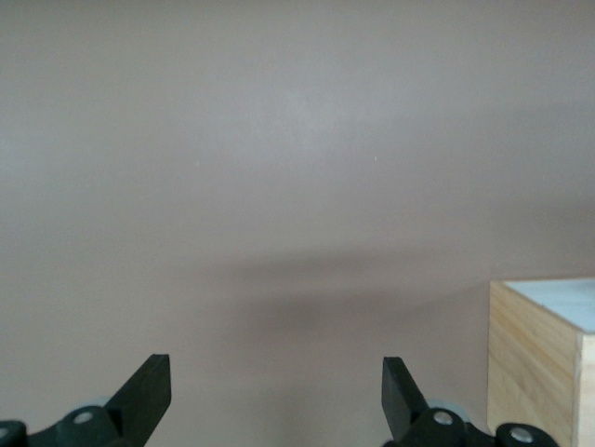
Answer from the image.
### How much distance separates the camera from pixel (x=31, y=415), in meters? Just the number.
0.634

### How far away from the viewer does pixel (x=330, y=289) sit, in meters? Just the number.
0.581

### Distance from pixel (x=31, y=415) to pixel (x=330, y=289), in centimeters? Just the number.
57.7

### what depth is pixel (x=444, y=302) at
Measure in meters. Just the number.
0.577

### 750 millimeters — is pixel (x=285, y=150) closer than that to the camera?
Yes.

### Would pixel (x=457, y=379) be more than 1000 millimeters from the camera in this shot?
No.

